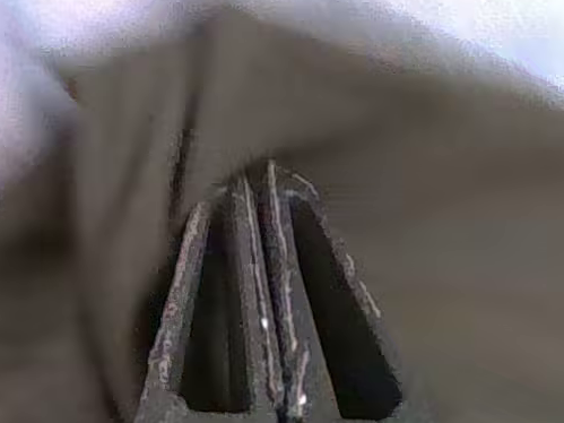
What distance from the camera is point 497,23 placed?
172 mm

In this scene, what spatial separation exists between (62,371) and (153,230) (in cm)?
3.4

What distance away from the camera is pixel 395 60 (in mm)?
150

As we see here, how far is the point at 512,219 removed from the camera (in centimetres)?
15.5

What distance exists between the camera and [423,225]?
0.491 feet

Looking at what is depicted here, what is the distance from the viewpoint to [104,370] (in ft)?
0.45

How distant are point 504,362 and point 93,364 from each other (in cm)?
8.4

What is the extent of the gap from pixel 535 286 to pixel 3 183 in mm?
112

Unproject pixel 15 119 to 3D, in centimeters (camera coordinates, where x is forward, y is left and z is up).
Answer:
(14.8, 5.7, 2.0)

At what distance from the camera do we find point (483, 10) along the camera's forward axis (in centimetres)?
17.2

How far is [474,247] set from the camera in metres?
0.15

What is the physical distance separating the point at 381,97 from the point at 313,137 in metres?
0.02

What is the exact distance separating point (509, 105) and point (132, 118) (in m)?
0.08

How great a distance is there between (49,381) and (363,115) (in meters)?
0.08

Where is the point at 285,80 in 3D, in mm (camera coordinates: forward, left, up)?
(143, 0, 26)

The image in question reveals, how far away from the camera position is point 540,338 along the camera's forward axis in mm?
159

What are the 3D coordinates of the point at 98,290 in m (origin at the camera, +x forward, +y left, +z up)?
(0.136, 0.035, -0.015)

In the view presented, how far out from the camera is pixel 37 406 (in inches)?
5.51
